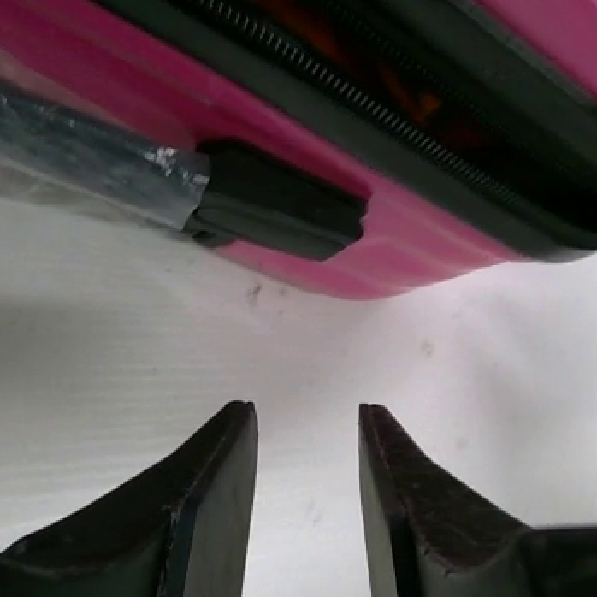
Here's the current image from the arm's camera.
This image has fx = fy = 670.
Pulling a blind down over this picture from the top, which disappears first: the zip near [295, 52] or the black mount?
the zip

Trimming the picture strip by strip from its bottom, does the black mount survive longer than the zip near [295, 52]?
no

